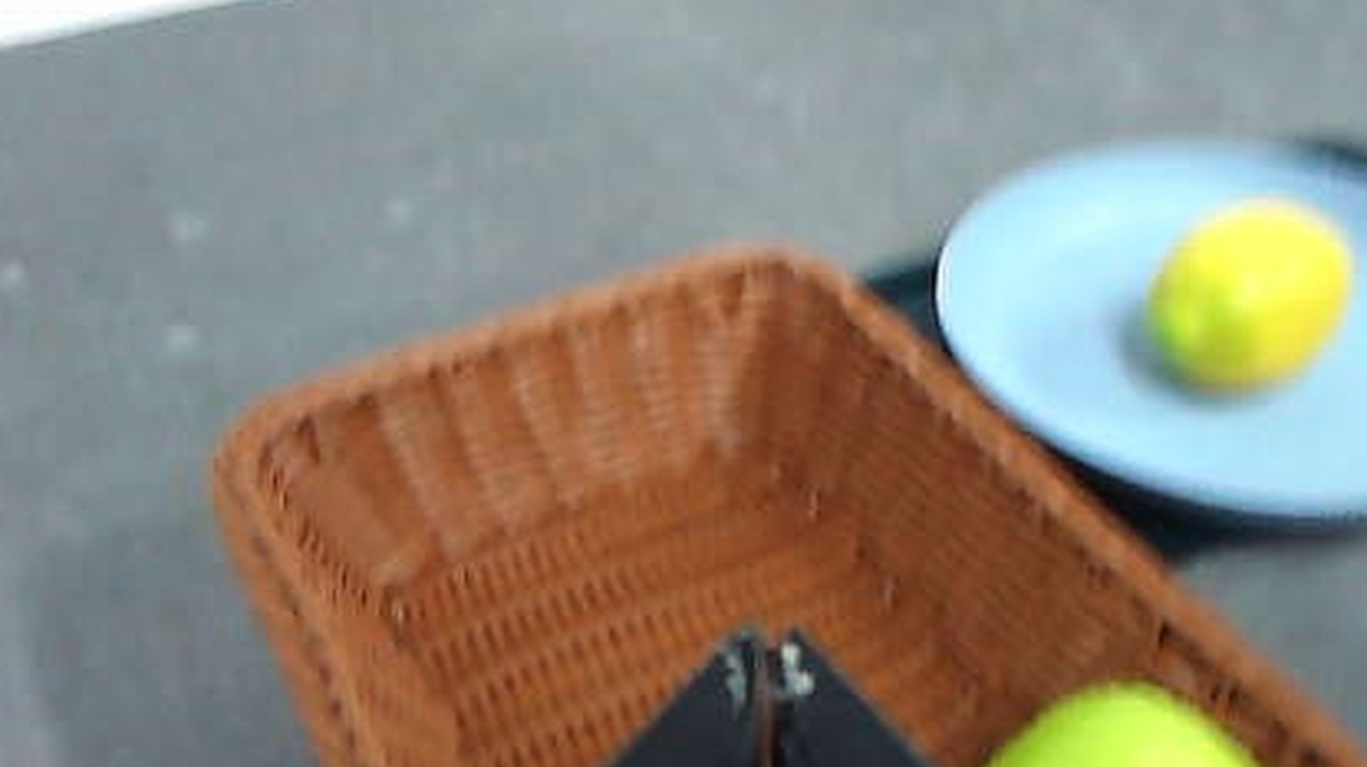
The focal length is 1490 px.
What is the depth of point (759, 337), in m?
0.47
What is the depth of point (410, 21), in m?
0.72
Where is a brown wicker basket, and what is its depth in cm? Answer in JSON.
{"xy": [502, 525], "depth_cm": 44.7}
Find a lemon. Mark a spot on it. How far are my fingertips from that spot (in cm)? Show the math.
Where the fingertips would meet: at (765, 682), depth ≈ 13.3 cm
Lemon: at (1250, 297), depth ≈ 46.6 cm
Ahead = object depth - fingertip depth = 46.6 - 13.3 = 33.3 cm
Right of the fingertips ≈ 15.0 cm
Down from the fingertips ≈ -5.3 cm
Straight-line distance = √(ahead² + right² + down²) = √(33.3² + 15.0² + (-5.3)²) = 36.9 cm
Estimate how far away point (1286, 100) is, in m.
0.67
